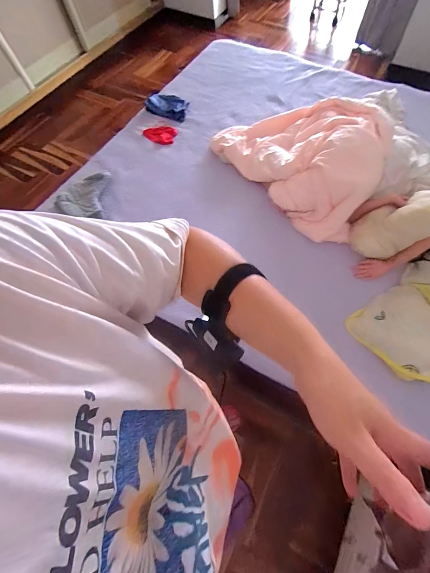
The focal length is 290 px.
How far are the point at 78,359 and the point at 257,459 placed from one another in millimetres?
1242

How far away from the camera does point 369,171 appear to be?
91.6 centimetres

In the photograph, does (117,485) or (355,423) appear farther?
(117,485)

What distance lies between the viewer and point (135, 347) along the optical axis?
10.98 inches

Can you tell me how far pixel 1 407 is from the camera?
186 mm

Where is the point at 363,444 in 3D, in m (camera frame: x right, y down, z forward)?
(0.107, 0.109, 0.207)

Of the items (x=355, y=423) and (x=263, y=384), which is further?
(x=263, y=384)

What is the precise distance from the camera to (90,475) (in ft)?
0.727

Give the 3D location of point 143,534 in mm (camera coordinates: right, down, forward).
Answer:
(-55, 199, 264)

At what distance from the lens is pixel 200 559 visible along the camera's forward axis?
32.1 cm

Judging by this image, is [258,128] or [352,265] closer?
[352,265]

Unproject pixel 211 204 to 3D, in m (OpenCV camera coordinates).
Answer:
(-0.004, -0.448, 1.471)

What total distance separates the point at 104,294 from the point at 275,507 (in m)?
1.476

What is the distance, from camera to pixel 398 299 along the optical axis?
0.976m

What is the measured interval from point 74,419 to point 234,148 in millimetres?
1370

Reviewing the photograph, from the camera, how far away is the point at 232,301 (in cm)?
30.9

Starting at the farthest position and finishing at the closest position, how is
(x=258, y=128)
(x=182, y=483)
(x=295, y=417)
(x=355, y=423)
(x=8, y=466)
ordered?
(x=258, y=128), (x=295, y=417), (x=182, y=483), (x=355, y=423), (x=8, y=466)

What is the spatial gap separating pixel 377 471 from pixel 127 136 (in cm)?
177.8

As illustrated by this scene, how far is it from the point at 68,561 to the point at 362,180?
1.108m

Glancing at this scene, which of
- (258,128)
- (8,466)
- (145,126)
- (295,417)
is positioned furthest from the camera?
(145,126)

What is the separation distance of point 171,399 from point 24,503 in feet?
0.470

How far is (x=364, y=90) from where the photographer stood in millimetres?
1533

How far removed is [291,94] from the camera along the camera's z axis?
5.099 feet
